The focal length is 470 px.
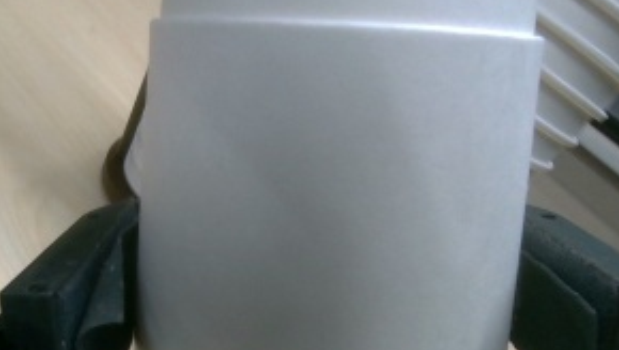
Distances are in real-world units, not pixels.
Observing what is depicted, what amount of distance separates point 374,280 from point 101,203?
0.240 metres

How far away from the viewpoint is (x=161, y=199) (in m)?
0.070

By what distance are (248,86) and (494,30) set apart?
0.034 meters

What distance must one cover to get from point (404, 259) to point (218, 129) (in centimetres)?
3.0

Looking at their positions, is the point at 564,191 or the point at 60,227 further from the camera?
the point at 564,191

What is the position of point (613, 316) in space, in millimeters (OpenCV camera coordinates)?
(43, 20, 68)

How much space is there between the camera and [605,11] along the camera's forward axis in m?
0.162

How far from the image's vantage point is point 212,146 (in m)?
0.063

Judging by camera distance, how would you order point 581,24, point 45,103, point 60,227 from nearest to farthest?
point 581,24 → point 60,227 → point 45,103

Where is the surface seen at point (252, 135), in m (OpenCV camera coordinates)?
(-0.007, -0.005, 0.060)

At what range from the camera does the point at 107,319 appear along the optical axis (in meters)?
0.067

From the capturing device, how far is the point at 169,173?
0.068m

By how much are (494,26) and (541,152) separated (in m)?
0.141

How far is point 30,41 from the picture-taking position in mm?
340

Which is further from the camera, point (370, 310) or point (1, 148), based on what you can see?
point (1, 148)

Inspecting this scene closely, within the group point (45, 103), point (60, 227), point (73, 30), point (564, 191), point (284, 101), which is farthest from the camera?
point (564, 191)

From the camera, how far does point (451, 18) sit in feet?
0.201

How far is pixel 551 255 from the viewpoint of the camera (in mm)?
81

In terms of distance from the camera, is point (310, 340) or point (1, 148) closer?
point (310, 340)

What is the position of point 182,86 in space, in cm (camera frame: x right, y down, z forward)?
(-1.8, -1.3, 6.5)

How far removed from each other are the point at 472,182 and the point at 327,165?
2.1 centimetres

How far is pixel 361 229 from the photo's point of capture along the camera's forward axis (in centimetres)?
6.1

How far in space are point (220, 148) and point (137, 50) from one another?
1.340 ft
